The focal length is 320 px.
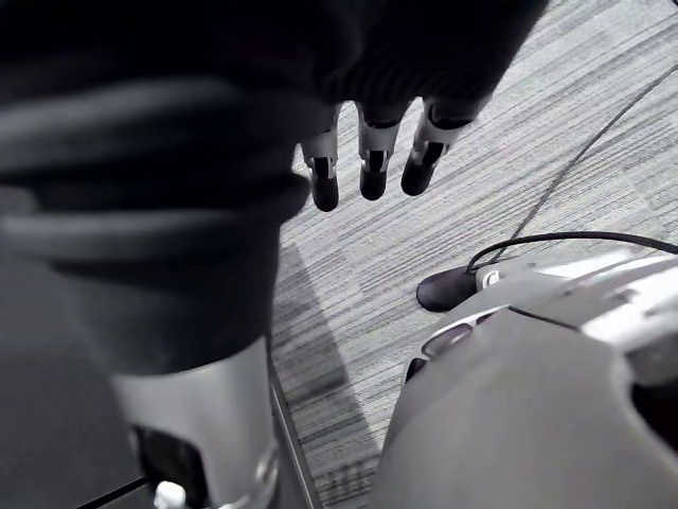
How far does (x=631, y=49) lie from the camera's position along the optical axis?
0.543 m

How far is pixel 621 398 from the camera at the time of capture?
0.092 m

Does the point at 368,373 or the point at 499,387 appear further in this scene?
the point at 368,373

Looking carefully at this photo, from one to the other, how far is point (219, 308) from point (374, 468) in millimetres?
665

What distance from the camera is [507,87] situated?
0.620 meters

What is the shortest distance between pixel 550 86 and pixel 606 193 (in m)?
0.224

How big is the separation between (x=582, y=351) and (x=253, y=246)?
12.7 centimetres

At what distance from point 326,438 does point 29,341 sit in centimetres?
56.1

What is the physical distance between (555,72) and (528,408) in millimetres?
716

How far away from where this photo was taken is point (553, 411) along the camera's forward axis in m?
0.100

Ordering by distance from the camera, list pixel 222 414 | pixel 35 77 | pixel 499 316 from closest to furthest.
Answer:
pixel 35 77
pixel 222 414
pixel 499 316

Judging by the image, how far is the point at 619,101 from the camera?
0.540 m

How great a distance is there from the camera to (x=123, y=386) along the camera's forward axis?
67mm

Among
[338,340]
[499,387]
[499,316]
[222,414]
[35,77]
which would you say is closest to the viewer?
[35,77]

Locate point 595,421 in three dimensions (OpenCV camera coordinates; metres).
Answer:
(0.075, 0.044, 0.089)

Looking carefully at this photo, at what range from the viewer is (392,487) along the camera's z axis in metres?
0.083

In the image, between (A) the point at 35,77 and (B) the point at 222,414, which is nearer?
(A) the point at 35,77

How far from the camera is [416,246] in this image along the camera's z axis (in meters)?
0.637

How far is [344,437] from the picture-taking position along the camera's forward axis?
632 mm

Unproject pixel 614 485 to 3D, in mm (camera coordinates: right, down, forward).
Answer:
(68, 53, 74)

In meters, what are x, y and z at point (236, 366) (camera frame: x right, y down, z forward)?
(-0.021, 0.023, 0.071)

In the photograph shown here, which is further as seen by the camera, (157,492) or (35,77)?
(157,492)

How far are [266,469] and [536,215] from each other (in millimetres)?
622
